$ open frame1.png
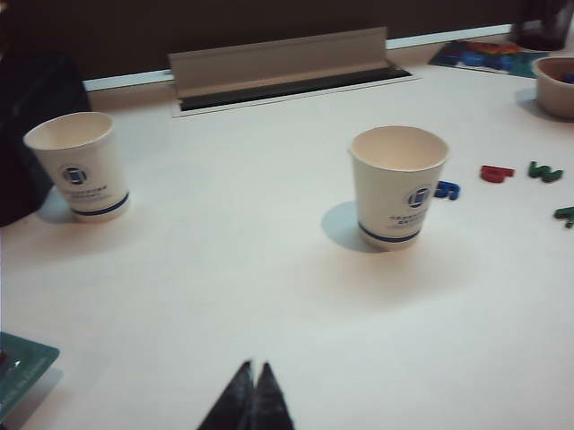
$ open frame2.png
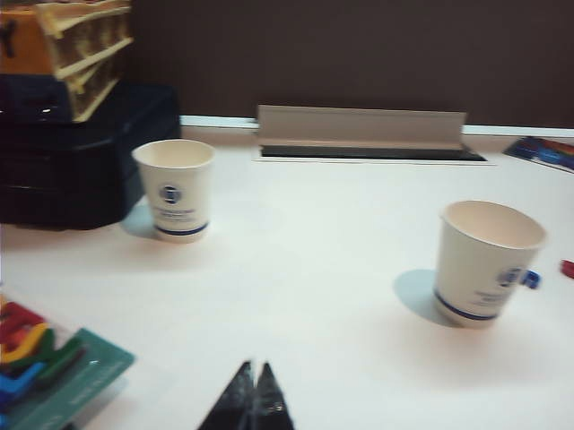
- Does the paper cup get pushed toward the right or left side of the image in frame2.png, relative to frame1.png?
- left
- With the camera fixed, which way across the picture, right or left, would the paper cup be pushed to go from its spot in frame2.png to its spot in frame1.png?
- right
